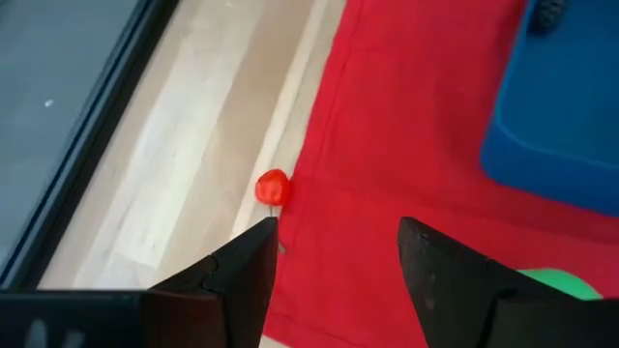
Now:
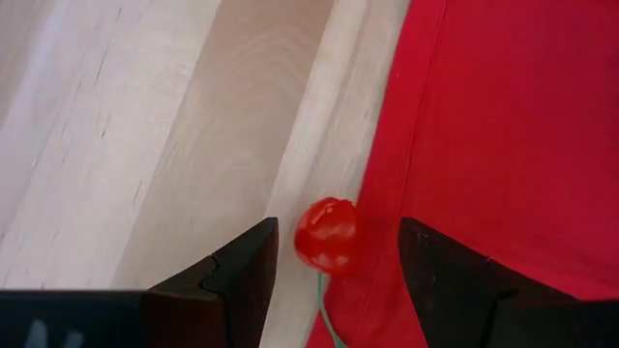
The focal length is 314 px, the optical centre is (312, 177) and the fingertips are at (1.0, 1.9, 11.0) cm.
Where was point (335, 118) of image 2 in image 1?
[286, 130]
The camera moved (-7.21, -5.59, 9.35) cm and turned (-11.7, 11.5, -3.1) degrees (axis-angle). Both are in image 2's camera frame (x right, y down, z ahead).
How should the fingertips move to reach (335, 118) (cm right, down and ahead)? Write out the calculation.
Match in image 1: (286, 130)
Lens distortion: small
Without the rotation = (286, 130) rotated by (11.7, -11.5, 3.1) degrees = (222, 55)
Shift in x = 222 - 335 = -113 px
Pixels from centre = 222 - 312 = -90 px
Depth = (focal length * move right - pixels from centre * move ahead) / shift = (314 * (-7.21) - (-90) * 9.35) / (-113) = (-2263.94 - (-841.5)) / (-113) = -1422.44 / (-113) = 12.6 cm
Right of the camera = (x - centre x) * depth / focal length = (335 - 312) * 12.6 / 314 = 0.9 cm
Down from the camera = (y - centre y) * depth / focal length = (118 - 177) * 12.6 / 314 = -2.4 cm
From the fingertips = (right, down, depth) - fingertips = (0.9, -2.4, 12.6) - (1.0, 1.9, 11.0) = (-0.1, -4.3, 1.6) cm
Would the fingertips close on that exact spot? no
